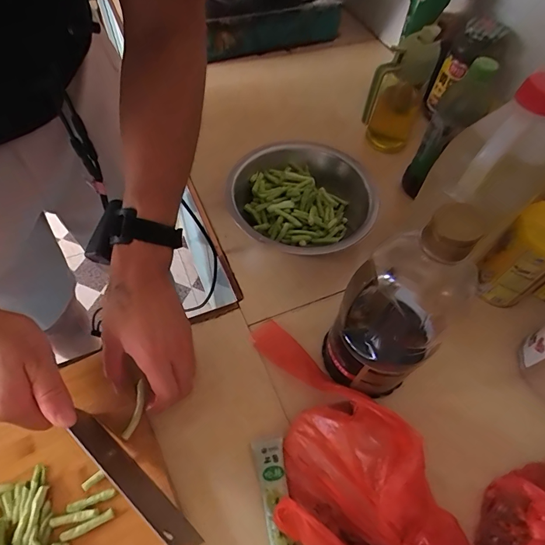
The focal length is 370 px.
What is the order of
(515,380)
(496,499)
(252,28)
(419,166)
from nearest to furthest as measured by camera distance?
(496,499), (515,380), (419,166), (252,28)

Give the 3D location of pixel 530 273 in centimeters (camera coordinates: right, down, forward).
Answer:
(30.8, 0.1, 44.5)

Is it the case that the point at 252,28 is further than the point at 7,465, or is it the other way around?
the point at 252,28

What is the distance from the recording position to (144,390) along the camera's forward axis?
406 mm

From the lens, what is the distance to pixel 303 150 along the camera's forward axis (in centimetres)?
55.9

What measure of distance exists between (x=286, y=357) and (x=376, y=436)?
0.444 ft

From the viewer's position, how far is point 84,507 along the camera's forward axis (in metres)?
0.347

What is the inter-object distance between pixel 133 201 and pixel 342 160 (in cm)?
32.7

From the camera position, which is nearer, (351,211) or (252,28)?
(351,211)

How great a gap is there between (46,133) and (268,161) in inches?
11.99

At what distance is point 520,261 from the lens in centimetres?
44.1

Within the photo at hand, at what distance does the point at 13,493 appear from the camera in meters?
0.353

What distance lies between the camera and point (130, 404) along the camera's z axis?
405mm

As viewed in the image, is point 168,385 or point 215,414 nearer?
point 168,385

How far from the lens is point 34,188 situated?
53.9cm

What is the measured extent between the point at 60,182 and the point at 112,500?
1.439 feet

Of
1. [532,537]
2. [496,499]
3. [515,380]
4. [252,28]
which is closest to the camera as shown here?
[532,537]

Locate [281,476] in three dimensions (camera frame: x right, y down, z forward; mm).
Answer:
(9, 205, 375)

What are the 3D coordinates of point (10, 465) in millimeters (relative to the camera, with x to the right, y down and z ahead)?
(-261, 193, 372)

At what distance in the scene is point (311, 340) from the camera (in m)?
0.476

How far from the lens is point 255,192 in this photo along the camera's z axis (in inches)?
21.70

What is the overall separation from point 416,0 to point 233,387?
0.687 metres
